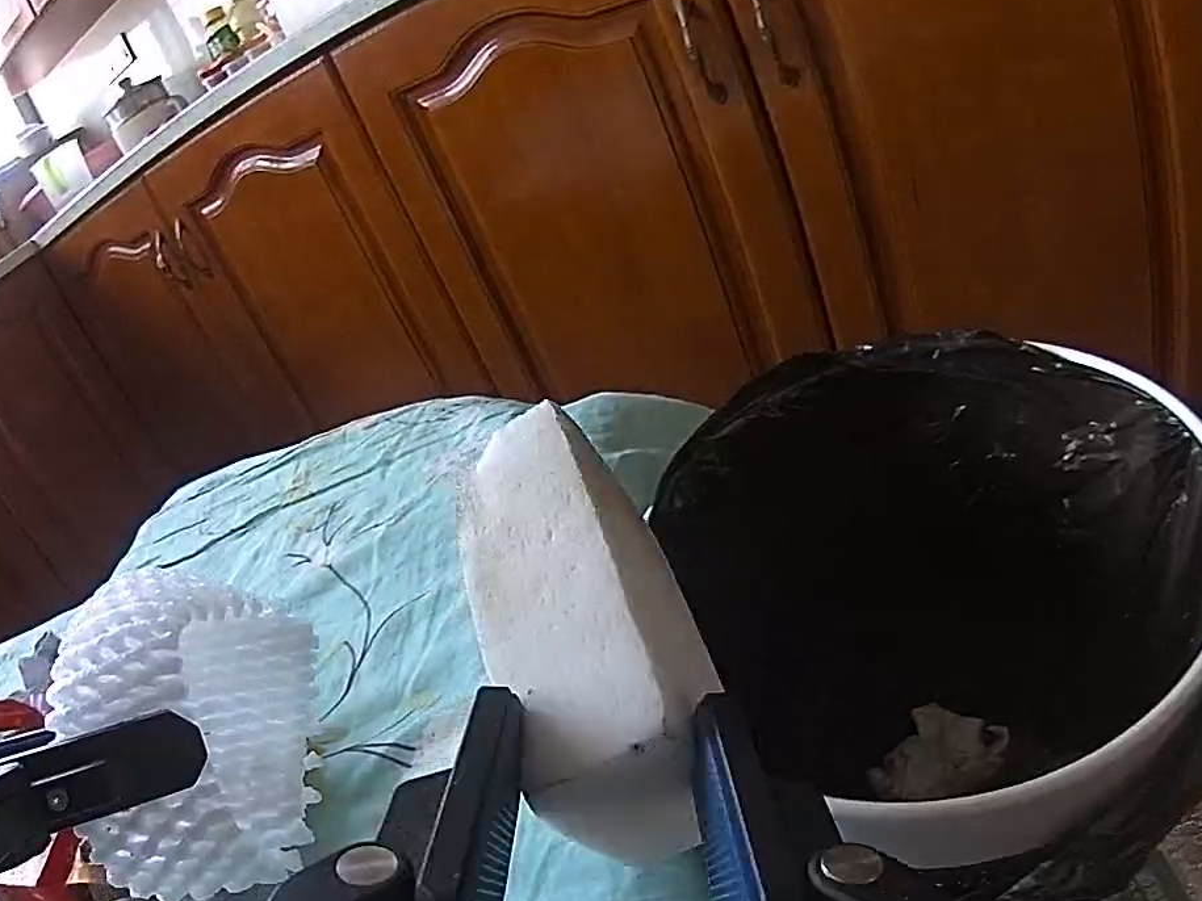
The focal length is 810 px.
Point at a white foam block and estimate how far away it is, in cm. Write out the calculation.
Pixel: (585, 624)
Edges: (484, 669), (684, 604)
Apparent size = √((684 − 484)² + (669 − 604)²) = 210 px
True size ≈ 3.4 cm
Distance from the camera = focal length × true size / apparent size = 810 × 3.4 / 210 = 13.1 cm
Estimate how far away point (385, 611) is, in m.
0.363
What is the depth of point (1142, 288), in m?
0.658
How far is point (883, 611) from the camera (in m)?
0.342
